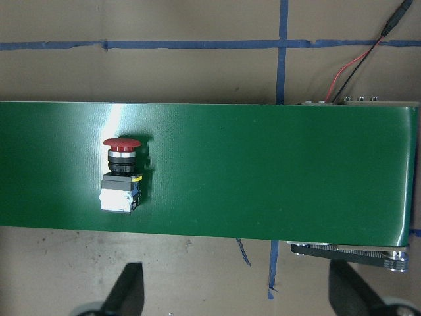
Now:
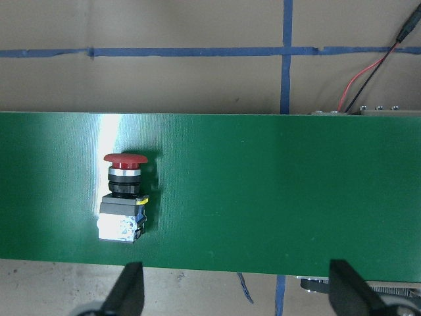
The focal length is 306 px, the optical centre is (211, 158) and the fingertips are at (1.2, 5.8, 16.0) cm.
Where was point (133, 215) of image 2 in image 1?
[129, 190]
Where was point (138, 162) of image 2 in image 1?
[133, 146]
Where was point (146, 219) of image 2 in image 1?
[140, 193]
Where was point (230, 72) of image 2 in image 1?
[231, 63]
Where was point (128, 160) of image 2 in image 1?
[124, 145]
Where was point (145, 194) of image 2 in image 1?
[139, 172]
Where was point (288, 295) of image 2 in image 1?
[280, 258]
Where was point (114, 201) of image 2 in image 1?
[113, 178]
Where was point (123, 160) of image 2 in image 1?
[120, 144]
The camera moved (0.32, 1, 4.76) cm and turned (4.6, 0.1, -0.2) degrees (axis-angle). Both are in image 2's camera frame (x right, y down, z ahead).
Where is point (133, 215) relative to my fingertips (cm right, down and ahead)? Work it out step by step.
Match in image 1: (129, 190)
Lens distortion: small
Without the rotation = (129, 190) rotated by (-4.6, -0.1, 0.2) degrees = (127, 215)
Parallax in x = 127 - 133 = -6 px, too small to triangulate
Depth ≈ 27.4 cm
Right of the camera = (x - centre x) × depth / focal length = (133 - 211) × 27.4 / 306 = -7.0 cm
Down from the camera = (y - centre y) × depth / focal length = (215 - 158) × 27.4 / 306 = 5.1 cm
From the fingertips = (right, down, depth) - fingertips = (-7.0, 5.1, 27.4) - (1.2, 5.8, 16.0) = (-8.2, -0.7, 11.4) cm
Is that point where the fingertips would close? no
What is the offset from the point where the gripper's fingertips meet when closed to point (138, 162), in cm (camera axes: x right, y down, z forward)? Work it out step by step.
Match in image 1: (133, 146)
Lens distortion: small
Without the rotation = (133, 146) rotated by (-4.6, -0.1, 0.2) degrees = (132, 170)
Parallax in y = 170 - 162 = 8 px, too small to triangulate
Depth ≈ 28.6 cm
Right of the camera = (x - centre x) × depth / focal length = (138 - 211) × 28.6 / 306 = -6.8 cm
Down from the camera = (y - centre y) × depth / focal length = (162 - 158) × 28.6 / 306 = 0.4 cm
From the fingertips = (right, down, depth) - fingertips = (-6.8, 0.4, 28.6) - (1.2, 5.8, 16.0) = (-8.0, -5.4, 12.6) cm
Is that point where the fingertips would close? no
